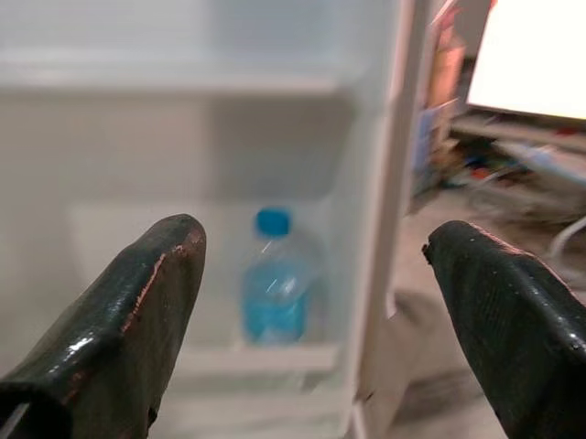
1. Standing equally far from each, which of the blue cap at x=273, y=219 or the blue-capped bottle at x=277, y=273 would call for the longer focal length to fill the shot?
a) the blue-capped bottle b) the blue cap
b) the blue cap
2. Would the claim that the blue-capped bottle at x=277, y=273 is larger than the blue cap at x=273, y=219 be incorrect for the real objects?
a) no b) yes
a) no
